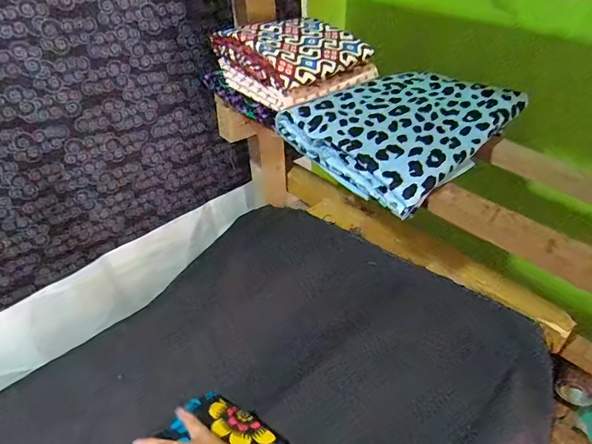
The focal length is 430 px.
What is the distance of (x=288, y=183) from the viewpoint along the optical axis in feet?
2.83

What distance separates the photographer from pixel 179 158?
0.77m

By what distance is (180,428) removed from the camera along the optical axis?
0.47m

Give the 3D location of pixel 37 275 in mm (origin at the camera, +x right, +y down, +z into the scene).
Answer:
(-398, 83, 672)

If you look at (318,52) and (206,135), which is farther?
(206,135)

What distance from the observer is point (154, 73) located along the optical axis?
66.8 cm

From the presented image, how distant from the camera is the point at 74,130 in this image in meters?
0.62

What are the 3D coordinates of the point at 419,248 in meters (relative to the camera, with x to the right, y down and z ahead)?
(0.203, 0.044, 0.693)

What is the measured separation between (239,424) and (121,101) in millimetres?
486

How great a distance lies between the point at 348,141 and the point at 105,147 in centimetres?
40.0

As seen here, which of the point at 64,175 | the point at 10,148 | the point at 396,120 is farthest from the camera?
the point at 64,175

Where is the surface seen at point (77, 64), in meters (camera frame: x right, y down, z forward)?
(-0.295, -0.213, 0.587)

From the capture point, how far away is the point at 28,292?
0.67 metres

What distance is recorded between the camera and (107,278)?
765 millimetres

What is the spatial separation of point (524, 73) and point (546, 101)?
6.2 cm

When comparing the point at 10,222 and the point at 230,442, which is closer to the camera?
the point at 230,442

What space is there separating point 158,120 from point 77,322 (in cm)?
37.5

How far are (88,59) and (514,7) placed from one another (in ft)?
2.10

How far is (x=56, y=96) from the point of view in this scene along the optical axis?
1.918 ft

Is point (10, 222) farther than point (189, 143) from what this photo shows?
No

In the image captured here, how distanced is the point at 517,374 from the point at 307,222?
1.265 ft

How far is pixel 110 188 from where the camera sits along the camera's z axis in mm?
699

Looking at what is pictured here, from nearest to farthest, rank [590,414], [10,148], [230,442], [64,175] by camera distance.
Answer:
1. [230,442]
2. [10,148]
3. [64,175]
4. [590,414]
